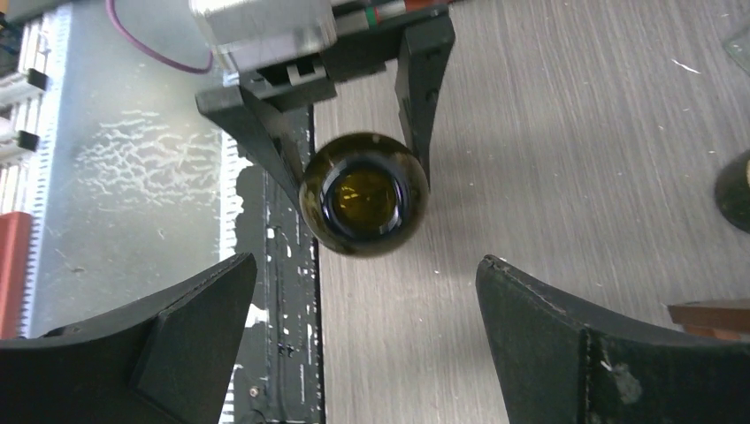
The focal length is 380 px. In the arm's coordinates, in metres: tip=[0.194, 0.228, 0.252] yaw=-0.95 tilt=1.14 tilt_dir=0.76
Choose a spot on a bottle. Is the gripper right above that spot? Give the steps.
Bottle: pixel (363, 187)
Spot straight below the gripper: (437, 292)
Offset right in the picture ≈ -0.012 m
Offset up in the picture ≈ 0.044 m
Picture right, in the arm's axes = (cos(yaw), sin(yaw)) = (cos(-0.95), sin(-0.95)) = (0.582, -0.813)
Picture up, in the arm's axes = (-sin(yaw), cos(yaw)) = (0.813, 0.582)
Move = offset right · picture right + offset up · picture up = -0.012 · (0.582, -0.813) + 0.044 · (0.813, 0.582) = (0.029, 0.035) m
New position = tip + move = (0.194, 0.228) + (0.029, 0.035) = (0.223, 0.263) m
Distance to move = √(0.029² + 0.035²) = 0.045 m
Lined up (within 0.02 m)? 0.045 ≥ 0.02, so no
